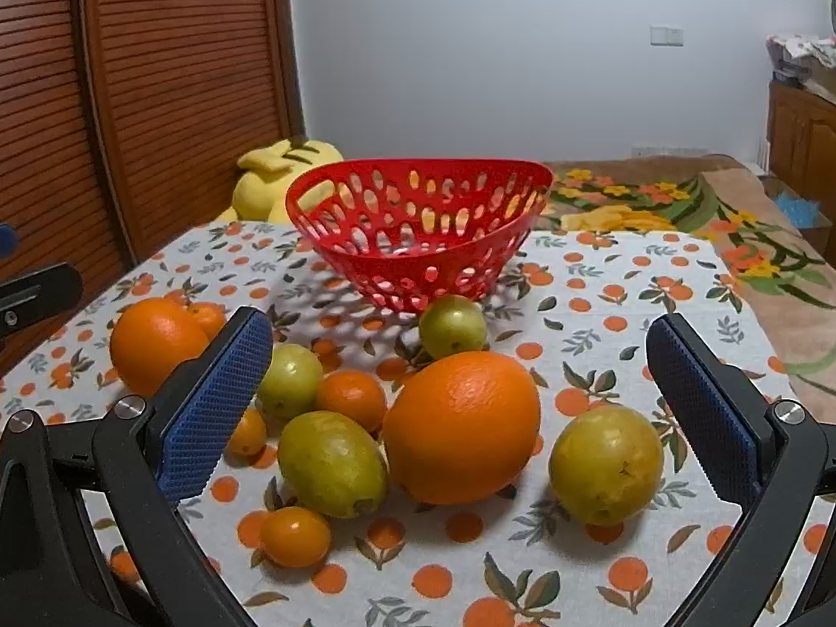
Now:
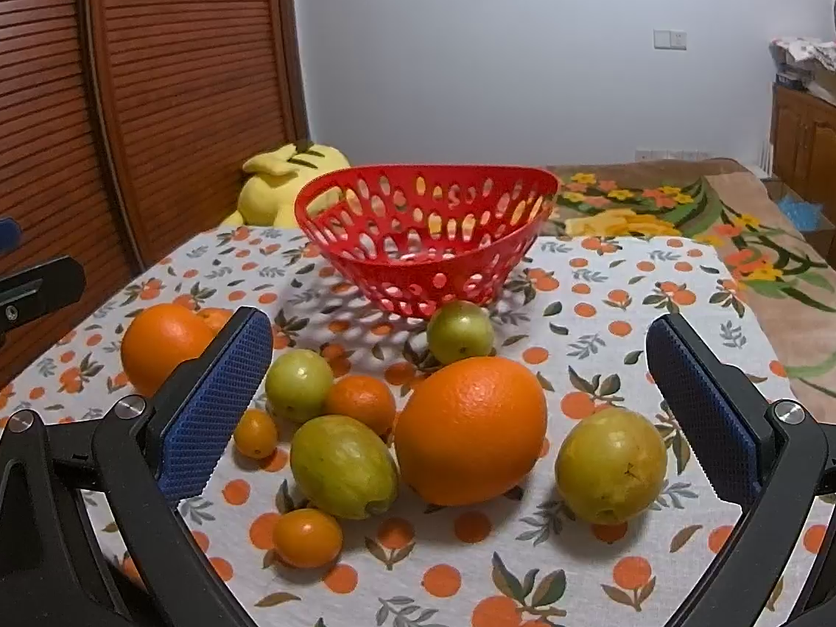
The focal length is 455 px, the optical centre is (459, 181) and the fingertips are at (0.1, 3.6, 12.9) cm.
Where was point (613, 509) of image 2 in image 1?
[609, 509]
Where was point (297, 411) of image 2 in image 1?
[286, 407]
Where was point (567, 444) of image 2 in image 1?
[561, 442]
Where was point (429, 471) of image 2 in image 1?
[420, 469]
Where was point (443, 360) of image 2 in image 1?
[435, 355]
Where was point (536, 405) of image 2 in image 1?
[529, 402]
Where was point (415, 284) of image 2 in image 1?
[407, 278]
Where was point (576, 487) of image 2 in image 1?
[570, 486]
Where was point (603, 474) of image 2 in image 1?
[598, 473]
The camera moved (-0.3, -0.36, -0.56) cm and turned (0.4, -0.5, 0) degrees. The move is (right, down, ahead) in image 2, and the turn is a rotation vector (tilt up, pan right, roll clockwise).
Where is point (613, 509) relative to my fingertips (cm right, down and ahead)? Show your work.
Same point in image 1: (609, 509)
Lens distortion: too large to triangulate
Estimated depth ≈ 16.8 cm
Right of the camera ≈ 7.5 cm
Down from the camera ≈ 15.9 cm
Offset = (right, down, depth) - fingertips = (7.5, 15.9, 16.8) - (0.1, 3.6, 12.9) = (7.4, 12.3, 3.9) cm
Is that point where the fingertips would close? no
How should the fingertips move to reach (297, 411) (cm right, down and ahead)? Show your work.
Same point in image 1: (286, 407)
Lens distortion: too large to triangulate
Estimated depth ≈ 26.0 cm
Right of the camera ≈ -10.8 cm
Down from the camera ≈ 15.2 cm
Offset = (right, down, depth) - fingertips = (-10.8, 15.2, 26.0) - (0.1, 3.6, 12.9) = (-10.9, 11.6, 13.1) cm
Is that point where the fingertips would close? no
